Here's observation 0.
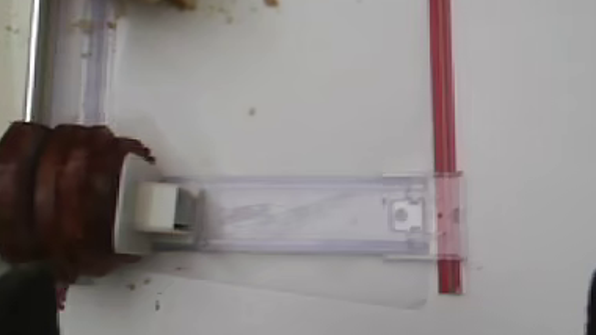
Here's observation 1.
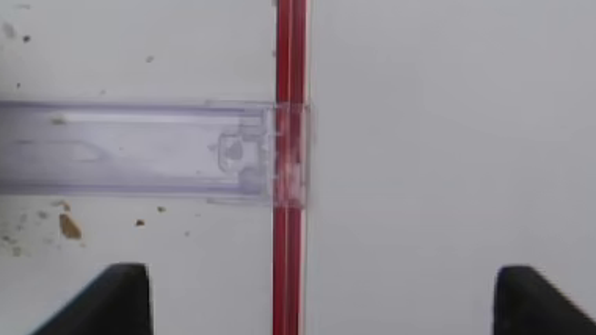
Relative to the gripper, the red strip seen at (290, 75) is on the left.
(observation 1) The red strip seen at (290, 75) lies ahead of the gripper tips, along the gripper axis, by 158 millimeters.
